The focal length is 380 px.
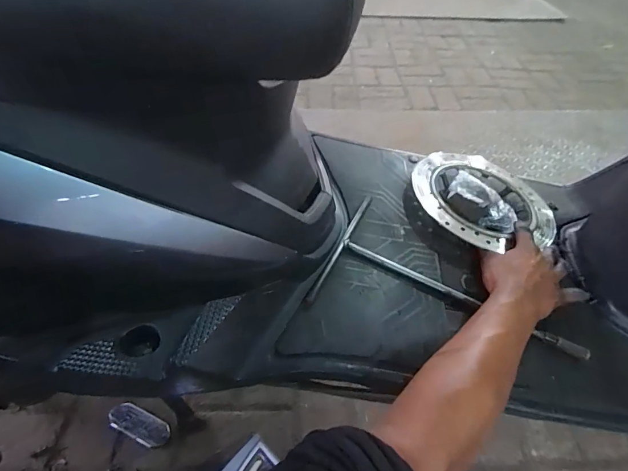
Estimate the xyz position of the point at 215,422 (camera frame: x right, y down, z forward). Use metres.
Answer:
(-0.187, 0.359, 0.719)

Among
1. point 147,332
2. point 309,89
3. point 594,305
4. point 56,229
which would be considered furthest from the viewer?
point 309,89

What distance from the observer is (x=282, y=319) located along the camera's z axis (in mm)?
398

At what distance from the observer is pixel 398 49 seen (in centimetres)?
202.1

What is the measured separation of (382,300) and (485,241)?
17.0cm

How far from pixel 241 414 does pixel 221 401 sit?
52 mm

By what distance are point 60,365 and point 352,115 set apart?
1379 millimetres

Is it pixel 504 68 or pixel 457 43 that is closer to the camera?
pixel 504 68

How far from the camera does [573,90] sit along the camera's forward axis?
1.806m

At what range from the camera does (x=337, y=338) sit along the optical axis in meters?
0.392

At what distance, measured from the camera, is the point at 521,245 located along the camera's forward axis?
46.2 centimetres

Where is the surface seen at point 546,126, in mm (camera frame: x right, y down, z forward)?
(904, -423, 1451)

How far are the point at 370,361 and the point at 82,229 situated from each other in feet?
0.908

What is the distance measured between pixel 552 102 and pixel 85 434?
2.081 m

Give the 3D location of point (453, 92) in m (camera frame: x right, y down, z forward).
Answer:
(0.627, -0.638, 1.687)

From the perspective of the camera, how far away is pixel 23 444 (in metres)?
0.676

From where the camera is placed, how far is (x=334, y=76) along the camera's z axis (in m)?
1.814

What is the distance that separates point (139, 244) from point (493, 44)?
232.7 centimetres

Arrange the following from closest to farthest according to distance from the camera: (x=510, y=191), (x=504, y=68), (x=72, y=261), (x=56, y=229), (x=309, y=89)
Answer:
(x=56, y=229)
(x=72, y=261)
(x=510, y=191)
(x=309, y=89)
(x=504, y=68)

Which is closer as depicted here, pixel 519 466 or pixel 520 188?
pixel 520 188

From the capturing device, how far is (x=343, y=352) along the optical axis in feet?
1.251

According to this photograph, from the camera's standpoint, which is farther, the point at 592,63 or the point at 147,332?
the point at 592,63

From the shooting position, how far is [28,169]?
0.799 ft
